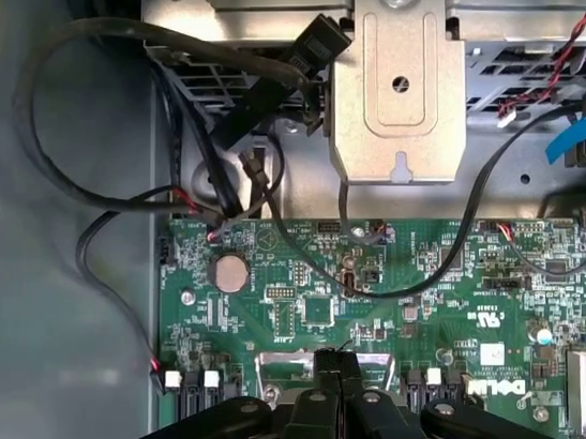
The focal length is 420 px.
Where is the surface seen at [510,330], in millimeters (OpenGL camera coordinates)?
(120, -61, -226)

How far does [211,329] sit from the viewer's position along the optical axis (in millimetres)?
233

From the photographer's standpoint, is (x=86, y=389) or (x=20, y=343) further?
(x=86, y=389)

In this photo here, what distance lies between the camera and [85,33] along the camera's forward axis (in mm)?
126

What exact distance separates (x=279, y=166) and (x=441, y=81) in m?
0.117

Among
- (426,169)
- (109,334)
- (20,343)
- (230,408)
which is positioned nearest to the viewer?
(230,408)

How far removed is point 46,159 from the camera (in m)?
0.124

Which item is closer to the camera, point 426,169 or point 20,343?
point 20,343

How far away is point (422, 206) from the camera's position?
0.247m

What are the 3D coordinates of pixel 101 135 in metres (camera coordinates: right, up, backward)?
(-0.080, 0.035, -0.179)

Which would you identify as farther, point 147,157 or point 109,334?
point 147,157

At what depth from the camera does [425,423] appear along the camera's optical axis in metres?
0.098

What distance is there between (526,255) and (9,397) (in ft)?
0.788

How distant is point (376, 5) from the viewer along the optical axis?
0.158m

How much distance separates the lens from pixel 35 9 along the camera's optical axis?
0.448 feet

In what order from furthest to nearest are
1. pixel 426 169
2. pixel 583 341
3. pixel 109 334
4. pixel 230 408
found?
pixel 583 341 > pixel 109 334 > pixel 426 169 > pixel 230 408

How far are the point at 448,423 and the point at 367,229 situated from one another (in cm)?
14.6

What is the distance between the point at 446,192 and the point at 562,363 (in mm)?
114

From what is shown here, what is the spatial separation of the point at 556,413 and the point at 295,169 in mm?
200

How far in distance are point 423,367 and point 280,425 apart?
0.493 feet

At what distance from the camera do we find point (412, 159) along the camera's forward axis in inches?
6.01

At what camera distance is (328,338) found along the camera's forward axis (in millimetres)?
230

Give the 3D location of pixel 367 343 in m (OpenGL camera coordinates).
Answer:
(0.041, -0.068, -0.229)
